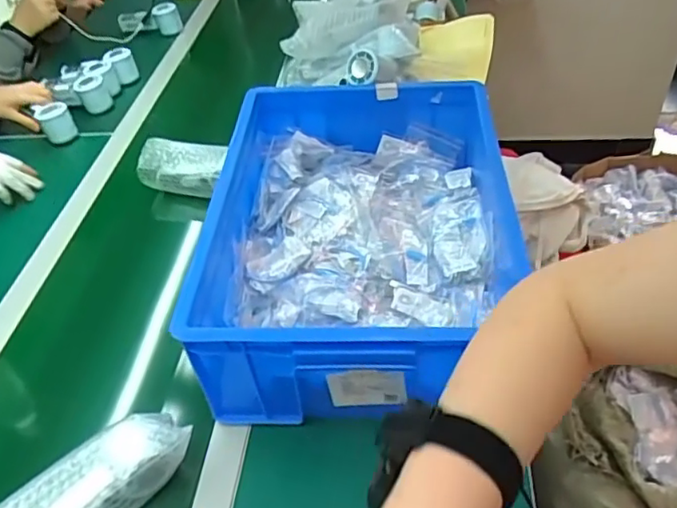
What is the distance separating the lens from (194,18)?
1410 mm

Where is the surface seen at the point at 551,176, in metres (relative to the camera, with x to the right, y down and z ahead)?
(0.399, -0.146, 1.110)

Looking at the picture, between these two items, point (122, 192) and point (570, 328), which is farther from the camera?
point (122, 192)

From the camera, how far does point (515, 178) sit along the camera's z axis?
105.3cm

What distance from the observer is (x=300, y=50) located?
102.3 centimetres

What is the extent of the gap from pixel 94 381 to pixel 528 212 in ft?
5.259

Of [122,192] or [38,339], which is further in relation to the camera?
[38,339]

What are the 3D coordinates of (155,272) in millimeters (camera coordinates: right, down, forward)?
(-557, 55, 1848)

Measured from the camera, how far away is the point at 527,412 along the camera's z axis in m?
0.326

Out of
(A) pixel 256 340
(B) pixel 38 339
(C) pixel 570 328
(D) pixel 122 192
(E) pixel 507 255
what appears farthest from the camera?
(B) pixel 38 339

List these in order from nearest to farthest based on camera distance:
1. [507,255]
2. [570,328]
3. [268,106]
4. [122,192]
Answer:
[570,328] < [507,255] < [268,106] < [122,192]

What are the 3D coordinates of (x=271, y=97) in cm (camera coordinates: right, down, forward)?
(-9.7, -22.9, 87.2)

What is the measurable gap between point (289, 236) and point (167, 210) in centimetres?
32.6

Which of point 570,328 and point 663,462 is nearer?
point 570,328

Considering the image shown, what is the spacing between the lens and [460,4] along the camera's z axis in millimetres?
1443

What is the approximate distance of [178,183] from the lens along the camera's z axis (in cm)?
97.3

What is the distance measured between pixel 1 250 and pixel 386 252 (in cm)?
76.0

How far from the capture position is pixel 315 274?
29.44 inches

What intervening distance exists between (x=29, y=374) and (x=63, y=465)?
154.0 cm

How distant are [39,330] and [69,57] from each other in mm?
873

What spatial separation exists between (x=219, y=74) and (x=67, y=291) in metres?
0.779

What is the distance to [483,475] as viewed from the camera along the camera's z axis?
30.0 cm

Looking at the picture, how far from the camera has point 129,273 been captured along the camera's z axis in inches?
71.86
